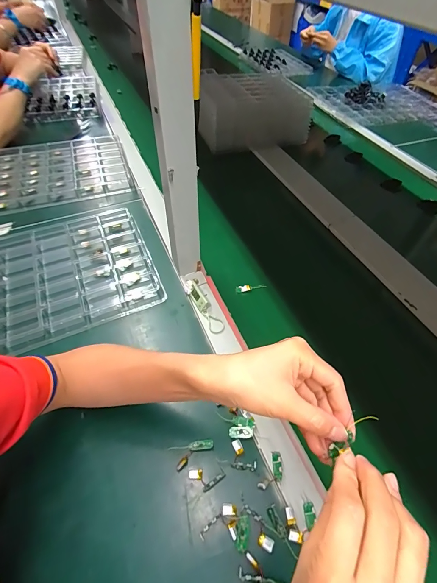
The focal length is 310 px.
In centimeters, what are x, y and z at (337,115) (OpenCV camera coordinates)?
(40.2, -59.8, 95.2)

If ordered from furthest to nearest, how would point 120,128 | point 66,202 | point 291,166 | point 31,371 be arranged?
point 120,128 → point 291,166 → point 66,202 → point 31,371

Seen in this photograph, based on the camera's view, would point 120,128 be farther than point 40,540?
Yes

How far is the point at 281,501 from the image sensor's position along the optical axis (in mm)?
362

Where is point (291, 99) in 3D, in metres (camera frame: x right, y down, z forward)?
(0.195, -0.515, 0.757)

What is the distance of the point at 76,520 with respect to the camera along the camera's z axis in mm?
359

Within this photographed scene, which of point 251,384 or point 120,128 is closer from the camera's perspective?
point 251,384

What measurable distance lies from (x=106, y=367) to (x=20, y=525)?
0.605 feet

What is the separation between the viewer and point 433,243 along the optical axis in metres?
0.93

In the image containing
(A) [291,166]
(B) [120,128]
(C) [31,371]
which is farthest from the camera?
(B) [120,128]

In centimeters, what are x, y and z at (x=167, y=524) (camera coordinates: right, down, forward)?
(-5.1, 24.1, 35.5)

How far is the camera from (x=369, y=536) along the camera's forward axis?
0.18 meters

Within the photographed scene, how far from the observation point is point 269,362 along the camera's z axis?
259 mm

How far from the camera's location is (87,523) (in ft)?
1.17

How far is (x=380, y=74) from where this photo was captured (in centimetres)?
112.7

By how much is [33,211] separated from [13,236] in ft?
0.31

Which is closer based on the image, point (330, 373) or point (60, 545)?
point (330, 373)

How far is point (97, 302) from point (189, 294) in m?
0.15

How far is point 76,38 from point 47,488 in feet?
6.38

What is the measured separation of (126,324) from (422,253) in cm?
97.7

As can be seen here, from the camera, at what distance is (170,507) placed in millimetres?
363

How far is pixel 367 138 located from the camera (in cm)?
88.4

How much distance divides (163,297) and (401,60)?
255.1 centimetres
